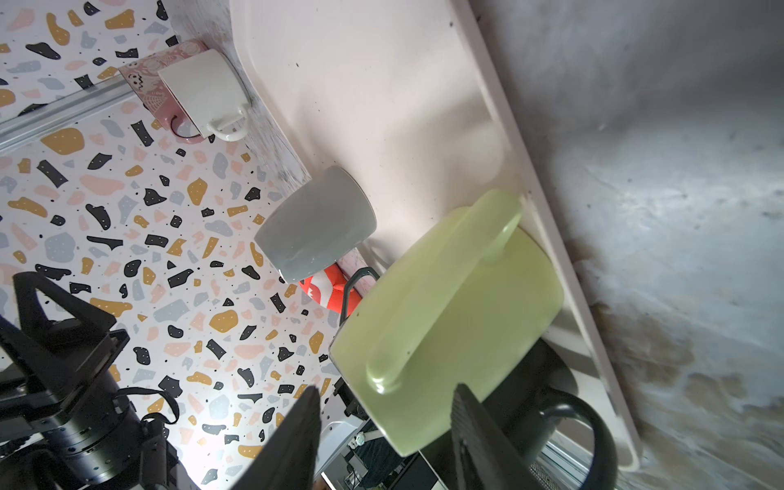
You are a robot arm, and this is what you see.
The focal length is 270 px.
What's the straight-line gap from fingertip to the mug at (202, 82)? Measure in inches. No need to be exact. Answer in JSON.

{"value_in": 17}

